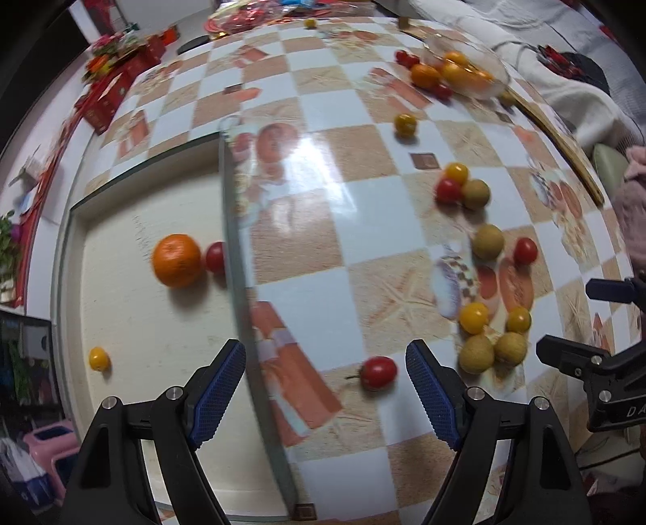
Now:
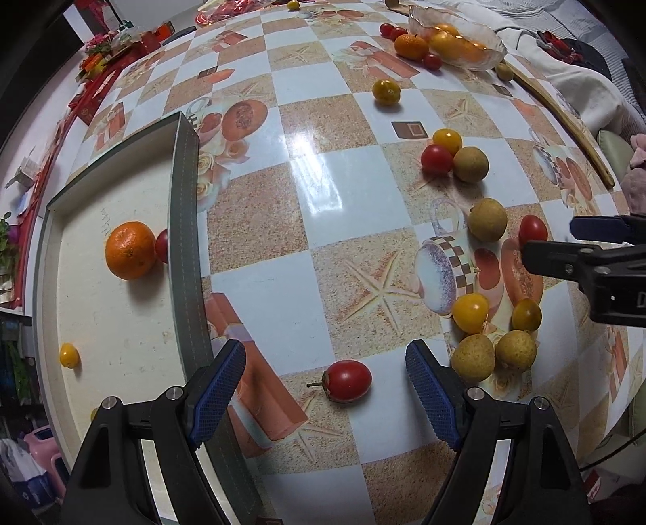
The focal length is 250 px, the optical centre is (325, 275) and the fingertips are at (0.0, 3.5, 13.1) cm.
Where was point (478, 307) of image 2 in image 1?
[479, 313]
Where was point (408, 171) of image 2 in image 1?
[423, 199]
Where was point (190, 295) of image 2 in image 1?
[237, 303]
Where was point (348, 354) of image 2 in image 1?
[377, 352]
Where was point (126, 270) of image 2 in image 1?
[177, 280]
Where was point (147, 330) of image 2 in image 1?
[191, 335]
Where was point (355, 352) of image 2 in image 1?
[383, 350]
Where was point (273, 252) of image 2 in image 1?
[314, 267]
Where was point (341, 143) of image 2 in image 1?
[368, 172]
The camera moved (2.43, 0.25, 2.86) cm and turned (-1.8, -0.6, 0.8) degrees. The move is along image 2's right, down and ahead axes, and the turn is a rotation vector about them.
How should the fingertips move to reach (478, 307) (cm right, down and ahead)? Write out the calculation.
Same point in image 1: (479, 313)
Lens distortion: too large to triangulate
Estimated depth ~ 11.3 cm
Right of the camera ~ 8.0 cm
Down from the camera ~ 1.7 cm
Offset = (right, down, depth) - fingertips = (8.0, 1.7, 11.3) - (0.0, 3.5, 13.1) = (8.0, -1.8, -1.8) cm
If I closed now, would that point be between the fingertips? no
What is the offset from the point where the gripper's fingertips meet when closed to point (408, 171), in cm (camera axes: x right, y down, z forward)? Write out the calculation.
Same point in image 1: (423, 199)
Lens distortion: too large to triangulate
Estimated depth ~ 15.1 cm
Right of the camera ~ 5.6 cm
Down from the camera ~ -7.0 cm
Offset = (right, down, depth) - fingertips = (5.6, -7.0, 15.1) - (0.0, 3.5, 13.1) = (5.6, -10.5, 2.0) cm
If I closed now, would that point be between the fingertips? no
